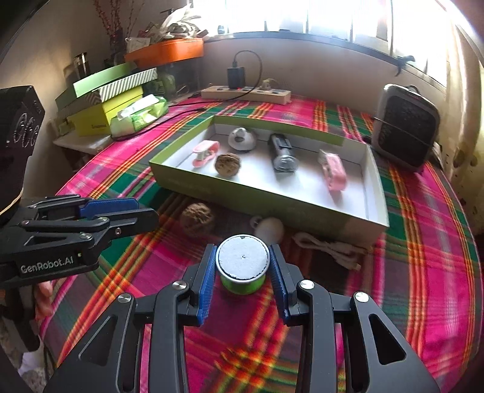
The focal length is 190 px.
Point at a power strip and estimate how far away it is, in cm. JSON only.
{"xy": [274, 96], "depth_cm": 40.8}
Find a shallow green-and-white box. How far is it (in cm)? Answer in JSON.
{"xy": [350, 221], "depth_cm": 12.7}
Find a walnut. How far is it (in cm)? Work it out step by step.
Position in the image: (227, 164)
Edge pixels: (214, 164), (240, 164)
Apparent size = 240 − 214 = 26 px
Actual size ≈ 3.0 cm
Depth = focal length × actual size / apparent size = 190 × 3.0 / 26 = 21.9 cm
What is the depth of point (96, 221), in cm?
9.0
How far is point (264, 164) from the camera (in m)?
0.231
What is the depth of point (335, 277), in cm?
12.9
